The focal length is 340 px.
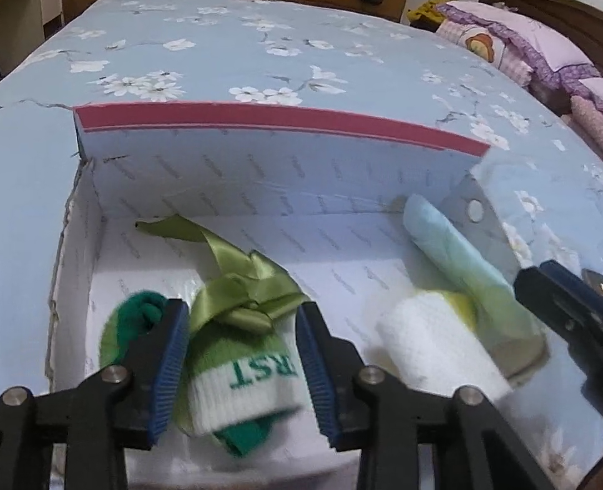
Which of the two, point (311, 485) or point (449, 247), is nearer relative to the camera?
point (311, 485)

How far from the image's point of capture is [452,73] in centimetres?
77.1

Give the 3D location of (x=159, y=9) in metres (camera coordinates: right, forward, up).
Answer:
(-0.340, 0.663, 0.605)

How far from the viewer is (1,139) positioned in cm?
23.1

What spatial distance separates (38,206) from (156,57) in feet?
1.119

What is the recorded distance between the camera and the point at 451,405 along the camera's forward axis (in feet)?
0.242

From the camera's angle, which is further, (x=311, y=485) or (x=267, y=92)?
(x=267, y=92)

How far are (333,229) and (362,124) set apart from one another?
3.33 inches

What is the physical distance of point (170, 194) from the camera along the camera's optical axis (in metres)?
0.201

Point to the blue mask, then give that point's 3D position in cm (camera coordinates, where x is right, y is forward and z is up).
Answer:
(454, 254), at (10.3, 21.1, -0.7)

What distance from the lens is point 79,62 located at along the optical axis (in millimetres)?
379

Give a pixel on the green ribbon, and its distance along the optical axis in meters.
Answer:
(248, 287), 0.163 meters

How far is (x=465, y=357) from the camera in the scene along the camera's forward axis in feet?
0.499

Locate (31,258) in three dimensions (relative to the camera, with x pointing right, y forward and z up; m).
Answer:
(-0.171, 0.168, -0.012)

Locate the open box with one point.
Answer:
(282, 182)

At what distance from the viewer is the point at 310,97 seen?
0.410 m

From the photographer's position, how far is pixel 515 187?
1.370 feet

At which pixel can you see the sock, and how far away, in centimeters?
(248, 376), 13.7 centimeters

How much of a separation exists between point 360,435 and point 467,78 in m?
0.972

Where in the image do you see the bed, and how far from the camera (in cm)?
(198, 65), 42.0 cm

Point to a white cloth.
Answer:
(437, 349)

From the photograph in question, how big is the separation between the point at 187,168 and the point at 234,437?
0.147 meters

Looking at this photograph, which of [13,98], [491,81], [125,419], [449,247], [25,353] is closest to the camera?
[125,419]
